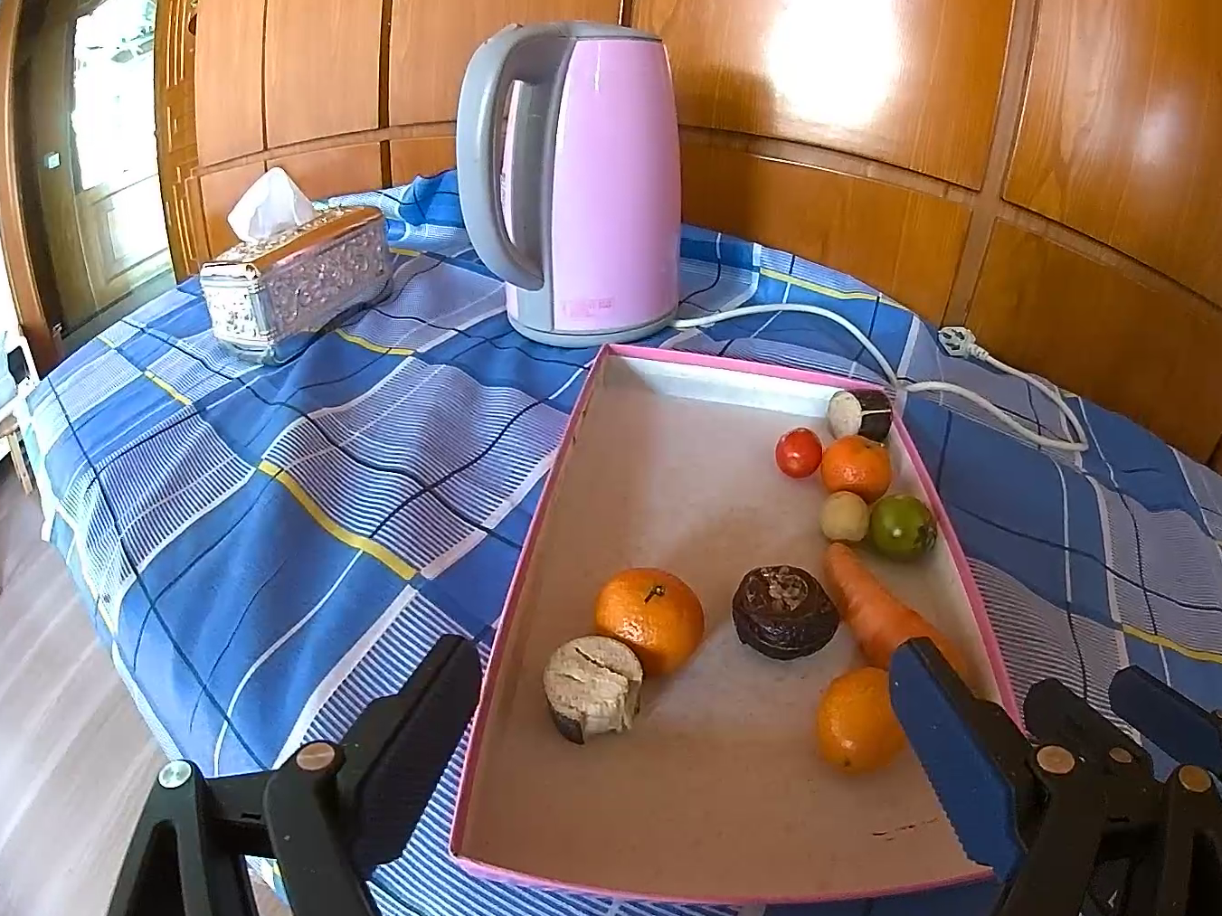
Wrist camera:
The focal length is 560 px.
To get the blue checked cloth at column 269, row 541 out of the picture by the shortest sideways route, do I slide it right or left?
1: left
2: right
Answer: 1
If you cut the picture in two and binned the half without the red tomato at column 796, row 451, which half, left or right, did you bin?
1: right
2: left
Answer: 2
